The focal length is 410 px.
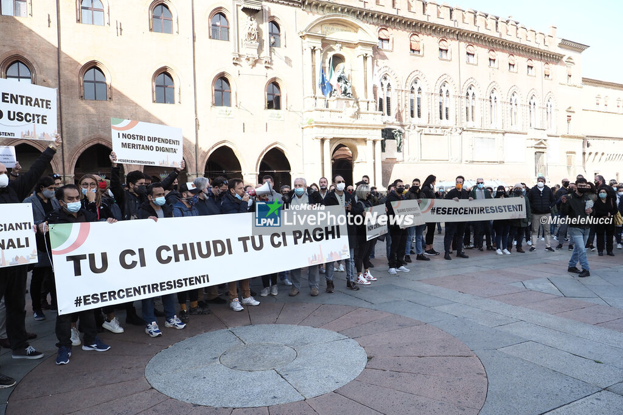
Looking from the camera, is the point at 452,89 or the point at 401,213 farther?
the point at 452,89

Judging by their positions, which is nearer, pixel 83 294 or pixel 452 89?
pixel 83 294

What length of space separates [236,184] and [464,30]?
30.2m

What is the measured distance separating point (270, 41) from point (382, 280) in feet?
65.1

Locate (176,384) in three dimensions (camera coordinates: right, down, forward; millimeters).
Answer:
(-1369, 1788, 4160)

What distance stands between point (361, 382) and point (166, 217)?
11.8ft

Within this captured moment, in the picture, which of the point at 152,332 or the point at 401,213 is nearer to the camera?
the point at 152,332

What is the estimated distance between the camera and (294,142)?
25.3 meters

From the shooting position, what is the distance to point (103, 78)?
69.5ft

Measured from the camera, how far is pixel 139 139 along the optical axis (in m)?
8.29

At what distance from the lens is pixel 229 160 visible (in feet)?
88.4

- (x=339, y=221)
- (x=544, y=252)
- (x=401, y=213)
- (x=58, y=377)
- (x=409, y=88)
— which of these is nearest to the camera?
(x=58, y=377)

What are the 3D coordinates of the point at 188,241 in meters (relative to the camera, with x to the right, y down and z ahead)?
(-1.79, 0.49, 5.97)

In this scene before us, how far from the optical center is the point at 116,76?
2117 centimetres

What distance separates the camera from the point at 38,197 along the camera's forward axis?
21.2 ft

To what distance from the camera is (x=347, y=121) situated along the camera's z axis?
25859 millimetres

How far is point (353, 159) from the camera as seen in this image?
27.5 metres

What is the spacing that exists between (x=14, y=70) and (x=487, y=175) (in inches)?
1252

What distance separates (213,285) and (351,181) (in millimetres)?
23466

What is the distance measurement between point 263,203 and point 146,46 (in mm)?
19007

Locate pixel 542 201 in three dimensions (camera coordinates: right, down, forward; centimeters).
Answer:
(729, -20, 1296)

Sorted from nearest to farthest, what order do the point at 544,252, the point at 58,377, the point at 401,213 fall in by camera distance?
1. the point at 58,377
2. the point at 401,213
3. the point at 544,252

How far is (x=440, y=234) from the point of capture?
17.6 metres
